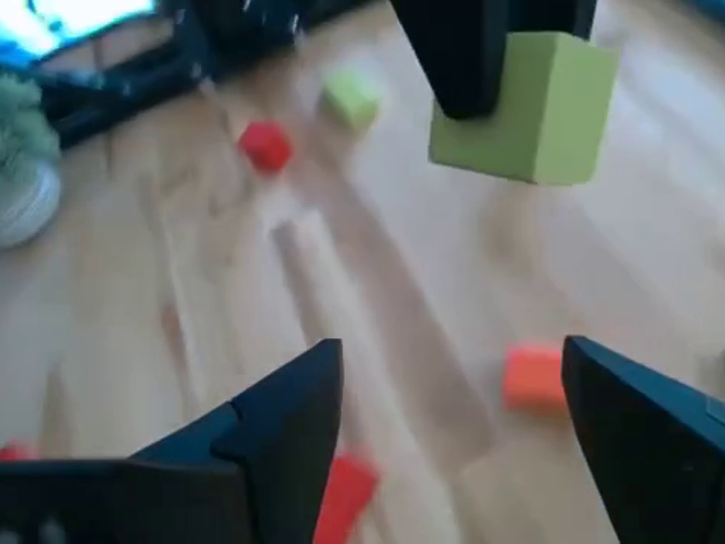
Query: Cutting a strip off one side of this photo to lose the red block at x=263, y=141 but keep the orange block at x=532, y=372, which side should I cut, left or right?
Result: Left
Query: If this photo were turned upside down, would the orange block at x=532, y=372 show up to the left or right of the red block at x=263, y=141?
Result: Left
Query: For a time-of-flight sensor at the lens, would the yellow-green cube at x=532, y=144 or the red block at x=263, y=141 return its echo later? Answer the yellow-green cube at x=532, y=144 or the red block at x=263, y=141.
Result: The red block
